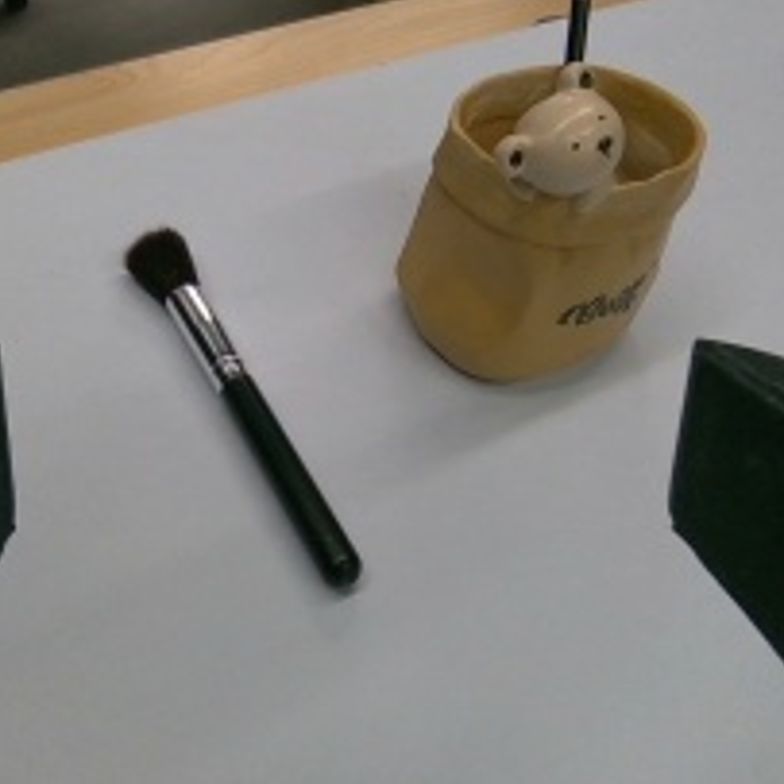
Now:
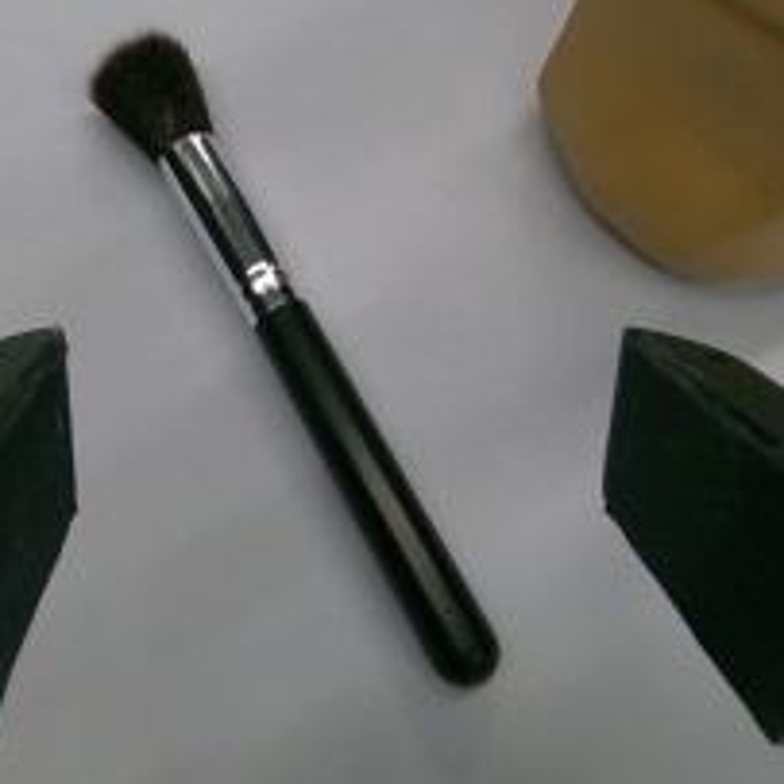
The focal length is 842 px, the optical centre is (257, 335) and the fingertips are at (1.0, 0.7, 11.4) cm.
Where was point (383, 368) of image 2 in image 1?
[299, 421]
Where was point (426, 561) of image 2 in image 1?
[315, 506]
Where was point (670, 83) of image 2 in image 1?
[454, 258]
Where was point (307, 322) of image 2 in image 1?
[254, 387]
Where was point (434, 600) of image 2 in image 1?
[321, 531]
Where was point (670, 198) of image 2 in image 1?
[461, 324]
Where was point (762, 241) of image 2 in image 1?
[512, 349]
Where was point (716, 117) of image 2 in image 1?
[476, 275]
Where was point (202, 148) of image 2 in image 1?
[193, 293]
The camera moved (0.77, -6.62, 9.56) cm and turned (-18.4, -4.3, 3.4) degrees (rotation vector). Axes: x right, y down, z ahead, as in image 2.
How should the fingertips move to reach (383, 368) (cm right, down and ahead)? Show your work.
Same point in image 1: (299, 421)
Lens distortion: small
With the camera's turn undone = (299, 421) rotated by (18.4, 4.3, -3.4) degrees = (362, 142)
Disparity in y = 142 - 368 = -226 px
Pixels from centre = 142 - 335 = -193 px
Depth = (focal length · move down - pixels from centre · move ahead) / disparity = (842 · (-6.62) - (-193) · 9.56) / (-226) = (-5574.04 - (-1845.08)) / (-226) = -3728.96 / (-226) = 16.5 cm
Right of the camera = (x - centre x) · depth / focal length = (383 - 257) · 16.5 / 842 = 2.5 cm
Down from the camera = (y - centre y) · depth / focal length = (368 - 335) · 16.5 / 842 = 0.6 cm
Offset = (right, down, depth) - fingertips = (2.5, 0.6, 16.5) - (1.0, 0.7, 11.4) = (1.5, -0.1, 5.1) cm
Is that point where the fingertips would close? no
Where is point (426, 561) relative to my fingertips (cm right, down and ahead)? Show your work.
Same point in image 1: (315, 506)
Lens distortion: small
With the camera's turn undone = (315, 506) rotated by (18.4, 4.3, -3.4) degrees = (380, 227)
Disparity in y = 227 - 561 = -334 px
Pixels from centre = 227 - 335 = -108 px
Depth = (focal length · move down - pixels from centre · move ahead) / disparity = (842 · (-6.62) - (-108) · 9.56) / (-334) = (-5574.04 - (-1032.48)) / (-334) = -4541.56 / (-334) = 13.6 cm
Right of the camera = (x - centre x) · depth / focal length = (426 - 257) · 13.6 / 842 = 2.7 cm
Down from the camera = (y - centre y) · depth / focal length = (561 - 335) · 13.6 / 842 = 3.7 cm
Offset = (right, down, depth) - fingertips = (2.7, 3.7, 13.6) - (1.0, 0.7, 11.4) = (1.7, 3.0, 2.2) cm
Is that point where the fingertips would close? no
